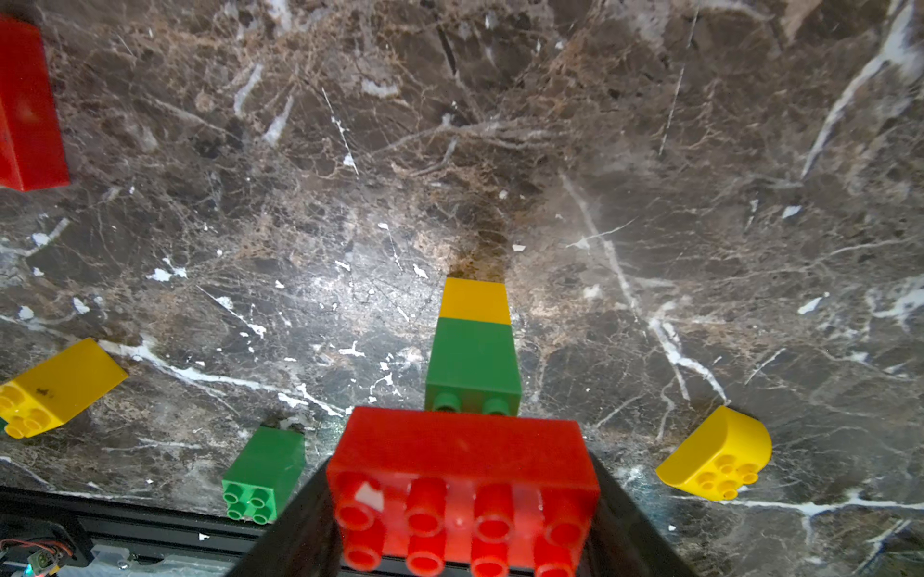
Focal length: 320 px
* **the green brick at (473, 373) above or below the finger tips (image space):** above
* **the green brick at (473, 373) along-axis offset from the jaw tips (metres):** 0.023
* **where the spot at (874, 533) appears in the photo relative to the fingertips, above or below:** below
